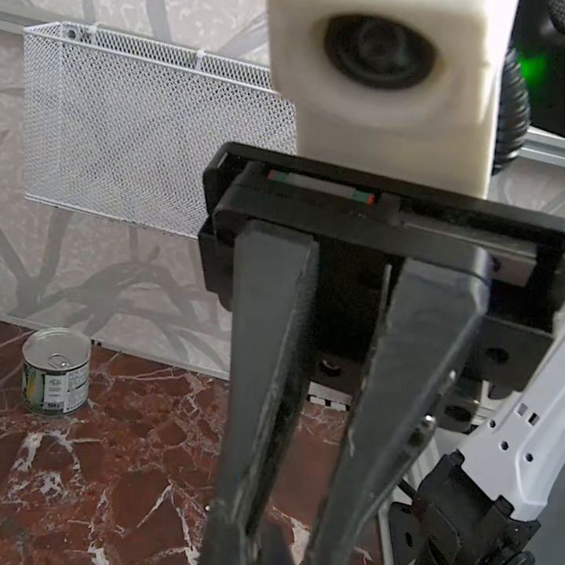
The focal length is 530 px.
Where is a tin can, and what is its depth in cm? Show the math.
Position in the image: (57, 370)
Opposite edges: (23, 371), (88, 371)
Size in pixels = 88 − 23 = 65 px
Actual size ≈ 6.8 cm
Depth = focal length × actual size / size in pixels = 530 × 6.8 / 65 = 55.4 cm
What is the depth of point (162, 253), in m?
0.756
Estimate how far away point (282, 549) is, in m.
0.084
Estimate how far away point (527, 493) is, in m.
0.403
